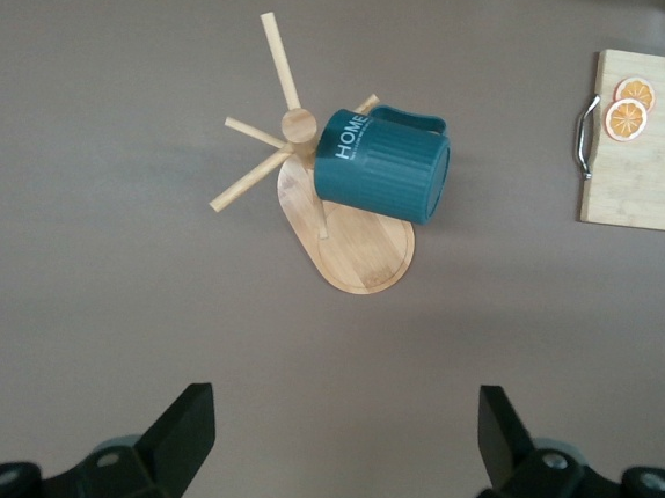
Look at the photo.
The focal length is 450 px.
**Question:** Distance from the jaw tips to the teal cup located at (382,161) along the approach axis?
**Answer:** 19.4 centimeters

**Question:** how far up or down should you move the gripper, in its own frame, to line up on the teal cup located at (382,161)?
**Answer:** 10.8 centimeters up

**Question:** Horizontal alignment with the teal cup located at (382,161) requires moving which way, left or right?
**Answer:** Right

